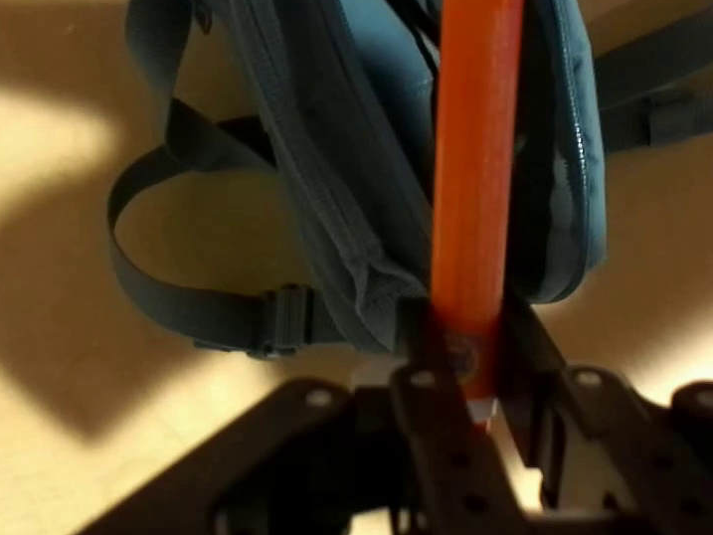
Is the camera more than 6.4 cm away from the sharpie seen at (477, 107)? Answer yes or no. yes
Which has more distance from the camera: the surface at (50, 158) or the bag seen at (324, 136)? Looks like the surface at (50, 158).
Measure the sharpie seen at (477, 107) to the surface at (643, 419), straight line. It's about 6.6 cm.
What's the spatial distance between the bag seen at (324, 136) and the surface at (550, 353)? Around 11.0 cm.
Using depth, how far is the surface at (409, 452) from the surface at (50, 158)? Around 32.5 cm, point to point.
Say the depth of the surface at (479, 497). 9.1 cm, roughly.
